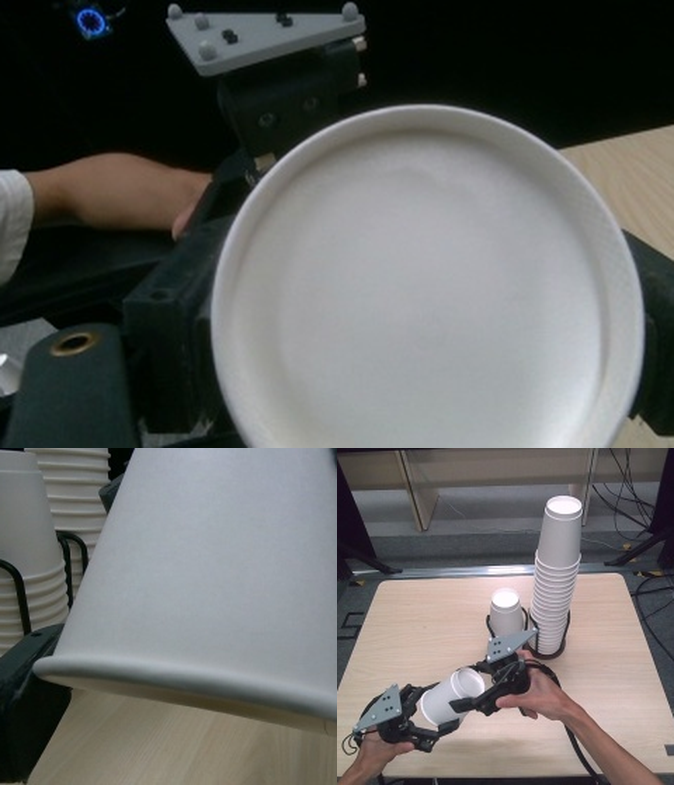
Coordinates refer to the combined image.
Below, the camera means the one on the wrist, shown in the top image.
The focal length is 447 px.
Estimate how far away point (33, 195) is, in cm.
38.4
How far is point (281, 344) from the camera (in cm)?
6.7
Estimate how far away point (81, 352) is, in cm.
6.0
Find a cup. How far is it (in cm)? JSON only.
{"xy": [431, 293], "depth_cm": 7.3}
